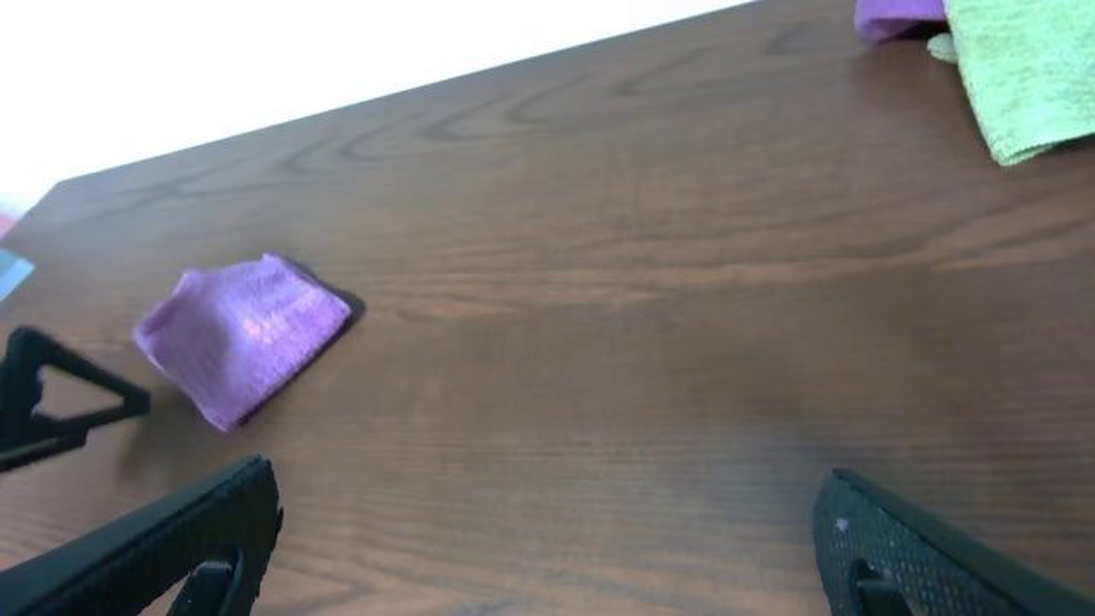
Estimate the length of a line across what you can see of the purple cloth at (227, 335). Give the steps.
True size ≈ 12.1 cm
Edges: (179, 384), (295, 268)
Apparent size = sqrt((295 - 179)^2 + (384 - 268)^2) = 164 px
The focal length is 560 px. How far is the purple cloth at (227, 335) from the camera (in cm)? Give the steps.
Distance = focal length * true size / apparent size = 560 * 12.1 / 164 = 41.3 cm
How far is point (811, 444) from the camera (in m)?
0.271
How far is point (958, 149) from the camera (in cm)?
34.9
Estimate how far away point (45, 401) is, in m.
0.508
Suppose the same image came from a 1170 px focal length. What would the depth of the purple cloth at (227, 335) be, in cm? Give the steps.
Distance = focal length * true size / apparent size = 1170 * 12.1 / 164 = 86.3 cm
